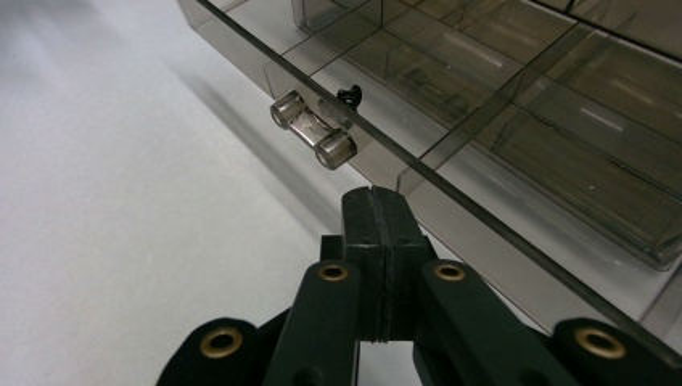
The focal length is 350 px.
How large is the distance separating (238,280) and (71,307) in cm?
6.4

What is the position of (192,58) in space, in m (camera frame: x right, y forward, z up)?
(-0.094, 0.220, 0.085)

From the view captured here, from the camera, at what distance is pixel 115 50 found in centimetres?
22.8

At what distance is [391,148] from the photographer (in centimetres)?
8.4

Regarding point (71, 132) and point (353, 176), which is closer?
point (353, 176)

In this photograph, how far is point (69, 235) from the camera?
0.15 meters

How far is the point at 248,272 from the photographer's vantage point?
0.14 metres

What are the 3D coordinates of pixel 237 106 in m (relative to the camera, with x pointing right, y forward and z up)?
(-0.057, 0.194, 0.048)

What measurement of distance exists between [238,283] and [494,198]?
116 millimetres

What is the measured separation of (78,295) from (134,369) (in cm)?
4.1

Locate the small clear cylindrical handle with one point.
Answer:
(314, 129)

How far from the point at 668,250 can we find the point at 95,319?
0.22 meters

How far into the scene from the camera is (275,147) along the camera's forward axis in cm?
17.7

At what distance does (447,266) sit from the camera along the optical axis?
69 millimetres

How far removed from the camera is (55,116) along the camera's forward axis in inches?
7.64

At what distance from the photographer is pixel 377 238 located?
0.08m

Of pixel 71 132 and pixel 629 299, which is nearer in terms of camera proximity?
pixel 629 299

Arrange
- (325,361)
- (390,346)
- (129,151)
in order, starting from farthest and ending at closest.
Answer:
(129,151) → (390,346) → (325,361)
